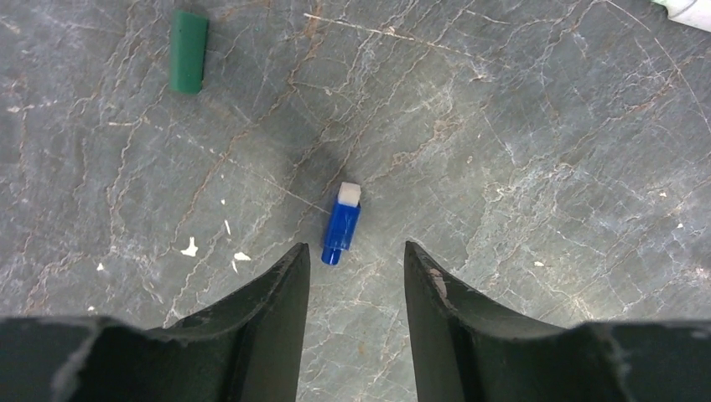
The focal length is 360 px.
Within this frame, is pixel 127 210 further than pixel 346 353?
No

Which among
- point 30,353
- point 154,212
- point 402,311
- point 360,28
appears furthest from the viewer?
point 402,311

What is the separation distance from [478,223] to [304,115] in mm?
102

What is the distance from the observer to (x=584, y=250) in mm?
197

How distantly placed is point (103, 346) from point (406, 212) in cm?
15.5

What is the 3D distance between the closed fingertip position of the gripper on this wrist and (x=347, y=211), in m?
0.021

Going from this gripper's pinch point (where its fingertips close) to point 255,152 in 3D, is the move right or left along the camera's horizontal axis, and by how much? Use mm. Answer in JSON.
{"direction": "left", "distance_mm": 46}

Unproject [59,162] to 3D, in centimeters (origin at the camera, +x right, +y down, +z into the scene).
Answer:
(-13.4, -1.8, 16.0)

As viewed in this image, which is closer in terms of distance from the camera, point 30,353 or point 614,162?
point 30,353

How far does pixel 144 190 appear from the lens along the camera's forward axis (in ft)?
0.548

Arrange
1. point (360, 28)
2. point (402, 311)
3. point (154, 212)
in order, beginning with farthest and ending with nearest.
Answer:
point (402, 311) → point (154, 212) → point (360, 28)

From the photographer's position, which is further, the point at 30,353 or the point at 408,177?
the point at 408,177

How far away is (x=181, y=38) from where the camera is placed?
0.139 metres

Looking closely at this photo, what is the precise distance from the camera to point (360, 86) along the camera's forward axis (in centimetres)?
15.8

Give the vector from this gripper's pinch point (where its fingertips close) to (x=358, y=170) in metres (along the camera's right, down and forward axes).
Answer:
(0.001, -0.034, 0.022)

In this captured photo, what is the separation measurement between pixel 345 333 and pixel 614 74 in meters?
0.187

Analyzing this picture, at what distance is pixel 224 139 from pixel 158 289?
89 mm

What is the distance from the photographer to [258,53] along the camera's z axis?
150 millimetres

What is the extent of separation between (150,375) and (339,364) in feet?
0.621

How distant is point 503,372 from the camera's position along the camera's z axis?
50 mm

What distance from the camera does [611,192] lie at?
0.186 meters

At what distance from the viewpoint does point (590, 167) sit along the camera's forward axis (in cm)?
18.0

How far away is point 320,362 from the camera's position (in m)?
0.211

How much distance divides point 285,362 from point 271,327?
0.070 ft

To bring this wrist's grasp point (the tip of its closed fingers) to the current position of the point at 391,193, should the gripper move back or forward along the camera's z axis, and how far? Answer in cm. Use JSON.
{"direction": "forward", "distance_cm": 2.8}

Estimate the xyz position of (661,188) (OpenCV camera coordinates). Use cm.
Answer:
(15.7, -0.7, 18.7)

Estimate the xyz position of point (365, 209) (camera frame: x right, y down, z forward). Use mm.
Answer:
(2, 4, 179)
